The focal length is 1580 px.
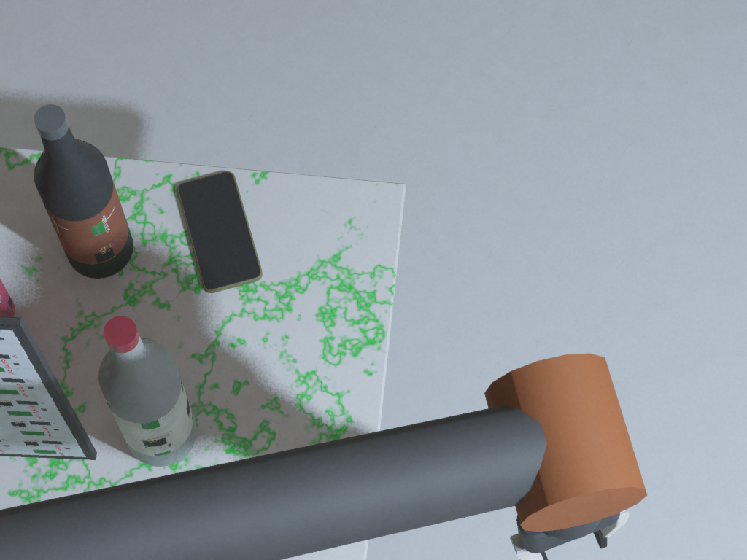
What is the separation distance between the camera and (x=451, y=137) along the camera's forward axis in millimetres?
2574

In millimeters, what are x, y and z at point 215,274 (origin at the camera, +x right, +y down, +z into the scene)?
(-177, -6, 1768)

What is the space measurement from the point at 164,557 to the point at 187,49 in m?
1.665

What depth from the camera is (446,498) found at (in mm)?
1157

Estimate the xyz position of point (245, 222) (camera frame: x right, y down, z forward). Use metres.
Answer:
(-0.145, -0.065, 1.793)

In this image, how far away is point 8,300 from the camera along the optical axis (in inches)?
68.08

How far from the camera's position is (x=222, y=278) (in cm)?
176.6

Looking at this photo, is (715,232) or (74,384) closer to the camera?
(74,384)

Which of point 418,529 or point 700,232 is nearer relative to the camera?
point 418,529

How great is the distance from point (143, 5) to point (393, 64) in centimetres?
43.8

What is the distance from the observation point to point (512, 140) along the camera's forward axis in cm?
257.2

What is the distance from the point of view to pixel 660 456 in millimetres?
2361

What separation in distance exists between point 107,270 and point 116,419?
236 millimetres

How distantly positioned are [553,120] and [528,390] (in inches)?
56.72

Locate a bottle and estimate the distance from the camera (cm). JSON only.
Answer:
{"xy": [80, 198], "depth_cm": 160.0}

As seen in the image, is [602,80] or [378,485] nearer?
[378,485]

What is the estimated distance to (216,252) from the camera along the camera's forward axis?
177.8 centimetres

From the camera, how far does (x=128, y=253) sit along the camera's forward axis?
5.804 feet
